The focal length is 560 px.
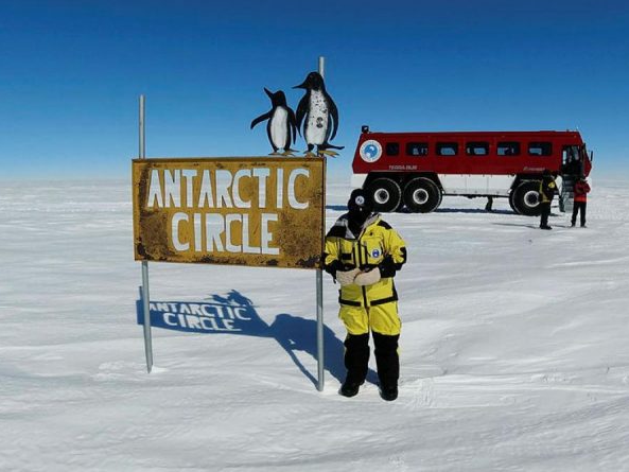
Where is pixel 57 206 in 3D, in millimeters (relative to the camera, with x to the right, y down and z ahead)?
(-11132, -1293, 24630)

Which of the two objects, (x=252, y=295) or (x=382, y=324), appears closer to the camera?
(x=382, y=324)

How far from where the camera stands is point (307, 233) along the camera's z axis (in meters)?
3.88

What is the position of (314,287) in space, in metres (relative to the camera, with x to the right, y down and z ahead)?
(0.00, 0.67, 7.23)

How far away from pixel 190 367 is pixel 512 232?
33.3 ft

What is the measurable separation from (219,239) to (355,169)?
50.2ft

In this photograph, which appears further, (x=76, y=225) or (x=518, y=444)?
(x=76, y=225)

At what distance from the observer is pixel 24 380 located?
12.5 feet

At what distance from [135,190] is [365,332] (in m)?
2.04

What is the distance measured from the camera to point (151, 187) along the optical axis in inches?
166

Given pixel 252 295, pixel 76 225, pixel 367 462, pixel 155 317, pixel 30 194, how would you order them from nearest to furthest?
pixel 367 462
pixel 155 317
pixel 252 295
pixel 76 225
pixel 30 194

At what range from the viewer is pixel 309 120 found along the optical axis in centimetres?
420

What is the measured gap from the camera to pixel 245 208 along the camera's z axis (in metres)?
4.07

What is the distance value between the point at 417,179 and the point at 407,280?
37.5 feet

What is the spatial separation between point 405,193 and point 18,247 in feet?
38.2

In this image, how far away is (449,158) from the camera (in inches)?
708

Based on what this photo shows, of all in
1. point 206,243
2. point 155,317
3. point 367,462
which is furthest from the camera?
point 155,317

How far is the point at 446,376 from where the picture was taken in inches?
154

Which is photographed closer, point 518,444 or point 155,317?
point 518,444

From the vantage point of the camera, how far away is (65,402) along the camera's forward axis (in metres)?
3.43

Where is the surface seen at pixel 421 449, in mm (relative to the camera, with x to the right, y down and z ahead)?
(557, 1107, 2871)

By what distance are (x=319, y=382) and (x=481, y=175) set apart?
1525cm

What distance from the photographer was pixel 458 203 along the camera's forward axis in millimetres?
24284
